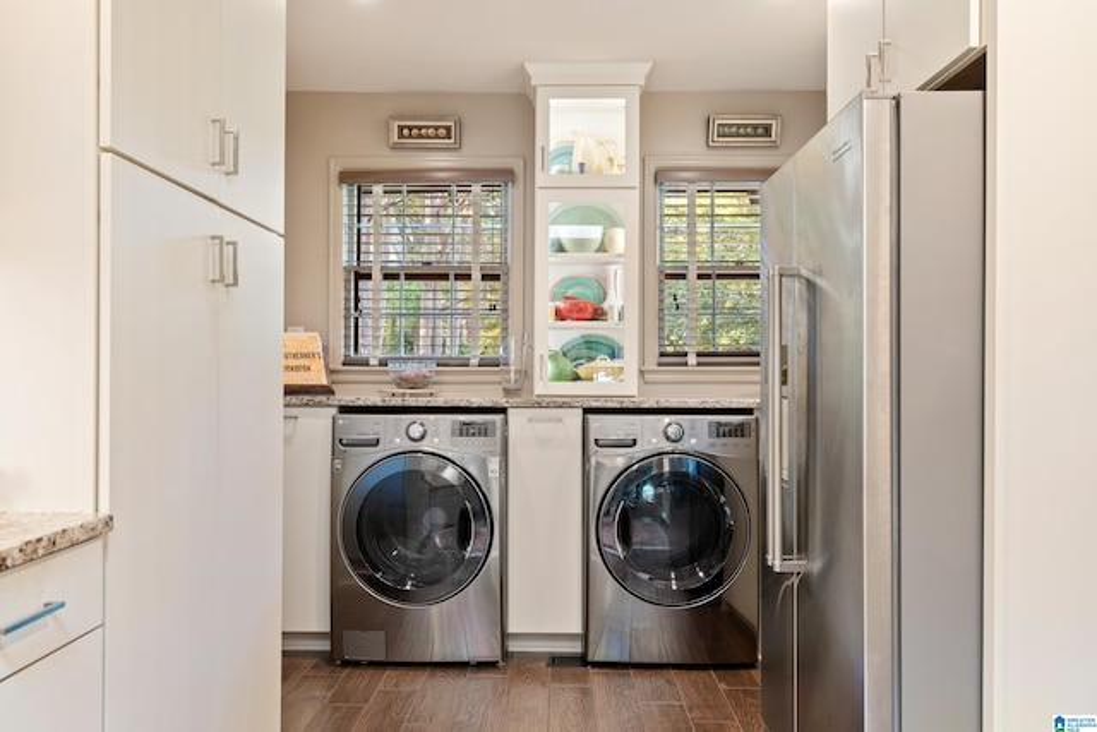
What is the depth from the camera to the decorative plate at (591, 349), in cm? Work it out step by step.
Edge pixels: (561, 352), (620, 344)
Real size across the view ≈ 26.3 cm
Size in pixels = √((620 − 561)² + (352 − 344)²) = 60 px
Focal length ≈ 780 px
Depth = focal length × real size ÷ size in pixels = 780 × 26.3 ÷ 60 = 341.9 cm
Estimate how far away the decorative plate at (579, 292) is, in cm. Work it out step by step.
Edge pixels: (552, 288), (605, 293)
Real size across the view ≈ 24.1 cm
Size in pixels = √((605 − 552)² + (293 − 288)²) = 53 px
Depth = focal length × real size ÷ size in pixels = 780 × 24.1 ÷ 53 = 354.7 cm
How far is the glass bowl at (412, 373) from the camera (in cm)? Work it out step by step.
Edge pixels: (388, 373), (435, 373)
Real size across the view ≈ 21.7 cm
Size in pixels = 435 − 388 = 47 px
Depth = focal length × real size ÷ size in pixels = 780 × 21.7 ÷ 47 = 360.1 cm
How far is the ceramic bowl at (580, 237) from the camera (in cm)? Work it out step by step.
Edge pixels: (550, 238), (603, 238)
Real size across the view ≈ 23.2 cm
Size in pixels = 603 − 550 = 53 px
Depth = focal length × real size ÷ size in pixels = 780 × 23.2 ÷ 53 = 341.4 cm
